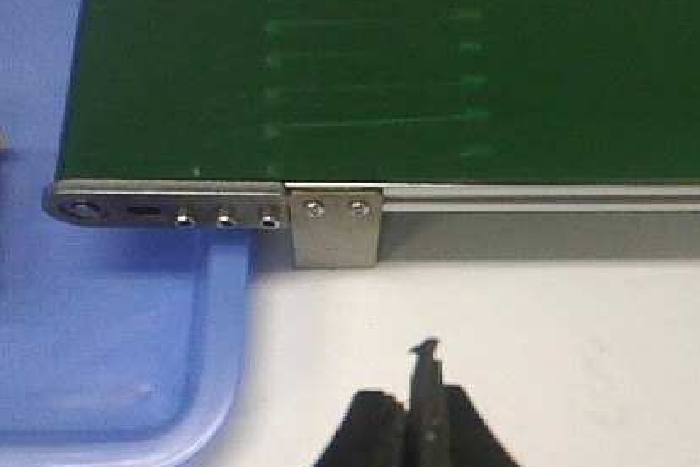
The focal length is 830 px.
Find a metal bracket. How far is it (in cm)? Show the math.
Location: (335, 225)
Edge pixels: (291, 229), (379, 229)
Apparent size = 379 - 291 = 88 px
Real size ≈ 3.3 cm
Depth = focal length · real size / apparent size = 830 · 3.3 / 88 = 31.1 cm
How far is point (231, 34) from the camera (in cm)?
30.7
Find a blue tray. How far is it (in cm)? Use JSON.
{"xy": [94, 369], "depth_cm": 32.5}
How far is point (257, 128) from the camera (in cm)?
29.3
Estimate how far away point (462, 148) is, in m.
0.30
